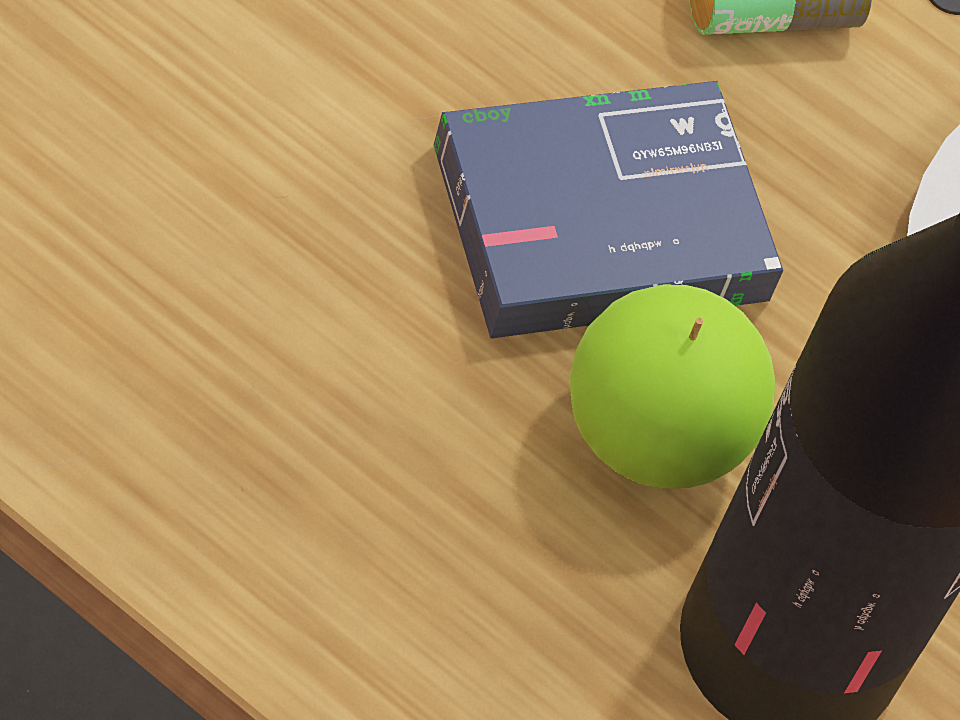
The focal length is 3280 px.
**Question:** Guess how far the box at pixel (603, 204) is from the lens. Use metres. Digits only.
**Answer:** 1.143

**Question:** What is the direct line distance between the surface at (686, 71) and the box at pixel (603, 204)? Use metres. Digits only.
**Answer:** 0.089

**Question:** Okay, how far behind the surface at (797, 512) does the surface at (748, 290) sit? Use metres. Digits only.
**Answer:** 0.180

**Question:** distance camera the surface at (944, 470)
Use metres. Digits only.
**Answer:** 0.916

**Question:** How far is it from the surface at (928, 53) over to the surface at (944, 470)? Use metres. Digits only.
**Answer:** 0.349

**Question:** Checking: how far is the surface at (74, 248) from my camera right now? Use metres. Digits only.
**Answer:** 1.124

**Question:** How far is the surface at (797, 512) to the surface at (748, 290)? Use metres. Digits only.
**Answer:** 0.193

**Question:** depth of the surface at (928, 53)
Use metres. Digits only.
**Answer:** 1.231

